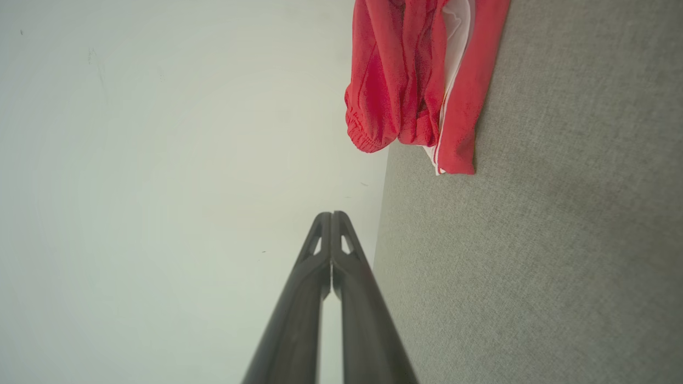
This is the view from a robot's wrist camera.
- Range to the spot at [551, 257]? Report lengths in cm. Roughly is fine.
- 14 cm.
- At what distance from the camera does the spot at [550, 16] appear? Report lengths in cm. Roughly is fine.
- 15 cm.
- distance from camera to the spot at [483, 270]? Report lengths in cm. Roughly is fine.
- 19 cm.
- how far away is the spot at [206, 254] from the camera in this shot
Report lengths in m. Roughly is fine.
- 0.66 m.
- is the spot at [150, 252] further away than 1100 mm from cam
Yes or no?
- No.
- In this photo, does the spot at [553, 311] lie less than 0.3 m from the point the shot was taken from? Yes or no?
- Yes.
